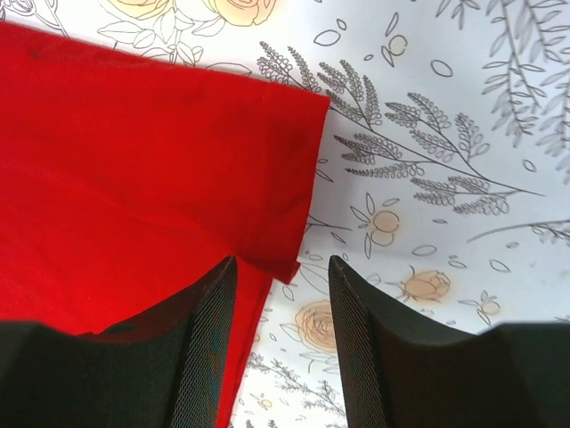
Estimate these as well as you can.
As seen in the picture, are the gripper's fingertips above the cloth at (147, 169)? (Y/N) N.
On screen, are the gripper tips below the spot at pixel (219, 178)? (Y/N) Y.
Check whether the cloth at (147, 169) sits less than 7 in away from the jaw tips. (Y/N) Y.
